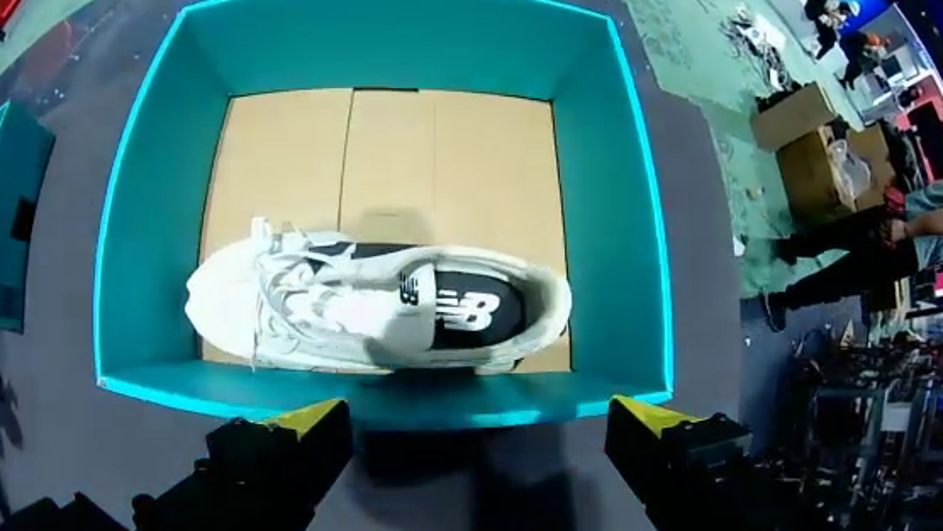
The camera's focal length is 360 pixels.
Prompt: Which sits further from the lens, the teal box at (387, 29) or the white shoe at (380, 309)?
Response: The teal box.

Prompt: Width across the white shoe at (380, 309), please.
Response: The white shoe at (380, 309): about 78 mm.

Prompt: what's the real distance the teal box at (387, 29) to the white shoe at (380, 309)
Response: Straight line: 228 mm.

